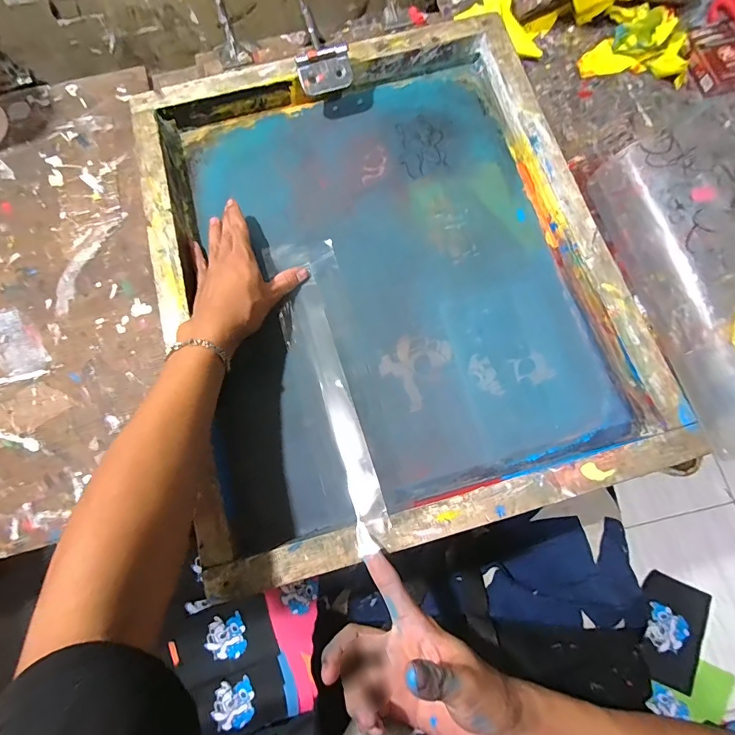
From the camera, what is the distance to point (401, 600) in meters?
0.325

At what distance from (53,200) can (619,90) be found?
703mm

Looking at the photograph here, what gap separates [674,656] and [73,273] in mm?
1289

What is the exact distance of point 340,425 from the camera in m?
0.380

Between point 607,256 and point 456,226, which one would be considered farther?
point 456,226

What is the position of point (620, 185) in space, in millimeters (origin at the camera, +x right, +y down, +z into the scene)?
(285, -205, 483)

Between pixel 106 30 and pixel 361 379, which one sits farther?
pixel 106 30

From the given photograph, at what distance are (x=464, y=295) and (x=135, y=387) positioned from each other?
363 mm

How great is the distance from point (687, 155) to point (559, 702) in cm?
48.1

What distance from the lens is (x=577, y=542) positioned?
0.439m

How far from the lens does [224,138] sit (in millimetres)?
520

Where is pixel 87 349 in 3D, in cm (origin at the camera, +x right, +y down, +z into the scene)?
(-30.0, -1.9, 44.6)

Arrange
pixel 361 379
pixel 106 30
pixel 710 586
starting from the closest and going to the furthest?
pixel 361 379, pixel 106 30, pixel 710 586

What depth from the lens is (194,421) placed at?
1.063 feet

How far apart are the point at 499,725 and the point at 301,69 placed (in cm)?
63.4

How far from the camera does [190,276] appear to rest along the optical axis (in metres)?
0.440

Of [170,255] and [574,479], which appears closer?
[574,479]

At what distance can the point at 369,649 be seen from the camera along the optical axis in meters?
0.317

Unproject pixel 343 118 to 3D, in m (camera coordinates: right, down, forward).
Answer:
(-0.030, -0.305, 0.523)

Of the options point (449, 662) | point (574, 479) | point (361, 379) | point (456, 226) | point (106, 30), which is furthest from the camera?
point (106, 30)

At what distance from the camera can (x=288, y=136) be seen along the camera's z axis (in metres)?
0.515

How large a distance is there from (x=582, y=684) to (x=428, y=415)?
287 millimetres

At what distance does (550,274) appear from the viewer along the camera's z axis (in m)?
0.470
